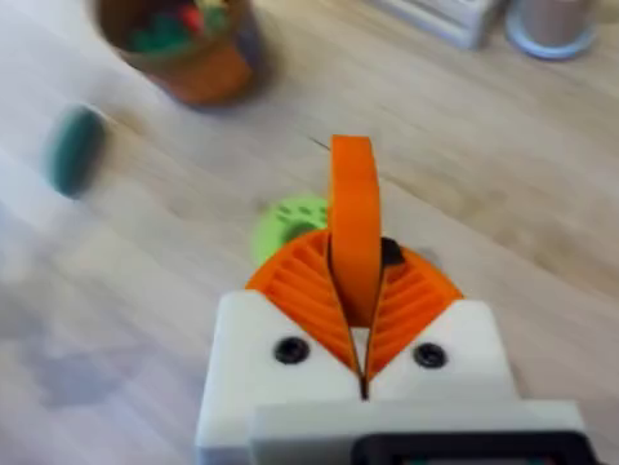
- estimated depth of the spot at (112, 147): 510 mm
- the spot at (9, 72) depth value: 566 mm
- lens-to-spot at (468, 75) distance: 448 mm
- the spot at (92, 403) camera range: 441 mm
- Euclidean the spot at (9, 72)–the spot at (112, 147): 174 mm
- depth at the spot at (503, 295): 380 mm
- proximity winner the spot at (138, 256) vs the spot at (430, 417): the spot at (430, 417)
